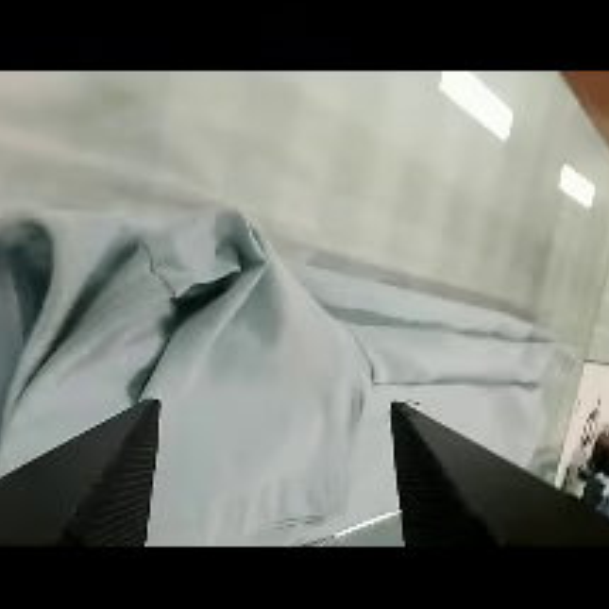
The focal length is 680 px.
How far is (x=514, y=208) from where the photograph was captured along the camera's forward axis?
589mm

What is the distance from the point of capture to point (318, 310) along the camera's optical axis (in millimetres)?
376

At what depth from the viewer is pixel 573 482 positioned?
3.379ft

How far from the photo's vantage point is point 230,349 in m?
0.322

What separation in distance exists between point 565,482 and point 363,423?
65.8cm

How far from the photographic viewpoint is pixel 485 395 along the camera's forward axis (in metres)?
0.634

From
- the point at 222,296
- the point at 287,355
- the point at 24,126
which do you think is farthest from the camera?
the point at 287,355

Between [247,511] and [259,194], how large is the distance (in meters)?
0.169

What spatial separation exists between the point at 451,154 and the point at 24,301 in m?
0.326

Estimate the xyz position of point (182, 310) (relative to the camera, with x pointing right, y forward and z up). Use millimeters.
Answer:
(-52, 292, -2)

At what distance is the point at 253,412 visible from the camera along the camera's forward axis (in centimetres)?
34.7

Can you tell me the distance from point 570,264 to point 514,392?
0.179 m

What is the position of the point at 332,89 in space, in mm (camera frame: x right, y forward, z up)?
(14, 340, 107)

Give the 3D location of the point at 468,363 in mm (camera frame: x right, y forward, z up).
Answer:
(139, 581, -51)

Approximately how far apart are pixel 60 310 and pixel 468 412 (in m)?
0.443

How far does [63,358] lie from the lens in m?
0.244

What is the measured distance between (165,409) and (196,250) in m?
0.071

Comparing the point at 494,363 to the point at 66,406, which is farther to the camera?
the point at 494,363

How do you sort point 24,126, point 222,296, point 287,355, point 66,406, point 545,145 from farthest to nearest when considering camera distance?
1. point 545,145
2. point 287,355
3. point 222,296
4. point 66,406
5. point 24,126

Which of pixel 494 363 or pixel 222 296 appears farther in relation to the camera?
pixel 494 363

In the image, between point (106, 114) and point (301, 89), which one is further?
point (301, 89)

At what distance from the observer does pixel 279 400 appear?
364 mm

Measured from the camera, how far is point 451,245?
1.645 ft
